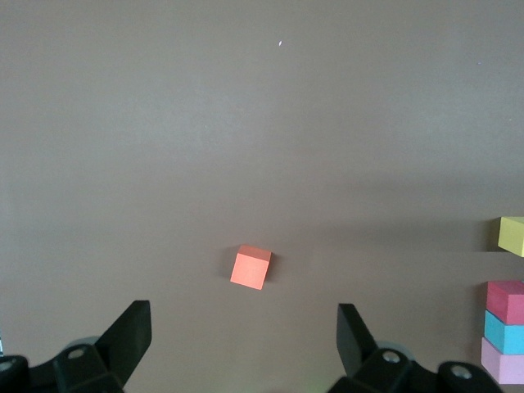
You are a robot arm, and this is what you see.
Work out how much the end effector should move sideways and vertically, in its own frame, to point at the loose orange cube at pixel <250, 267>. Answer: 0.6 in to the left, 4.0 in down
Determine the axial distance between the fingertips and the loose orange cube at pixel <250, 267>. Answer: 16.8 in
